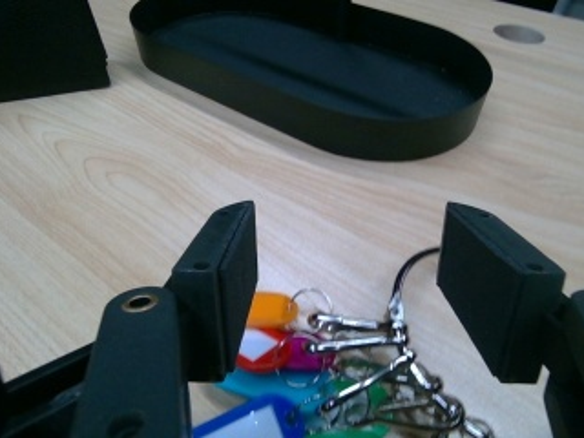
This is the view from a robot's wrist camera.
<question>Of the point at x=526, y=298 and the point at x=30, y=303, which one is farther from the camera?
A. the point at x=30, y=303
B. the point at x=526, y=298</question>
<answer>A. the point at x=30, y=303</answer>
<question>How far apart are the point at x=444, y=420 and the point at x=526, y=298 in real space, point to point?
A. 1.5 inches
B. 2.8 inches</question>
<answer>B. 2.8 inches</answer>
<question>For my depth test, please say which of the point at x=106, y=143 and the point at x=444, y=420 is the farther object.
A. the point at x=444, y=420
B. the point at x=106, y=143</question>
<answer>B. the point at x=106, y=143</answer>
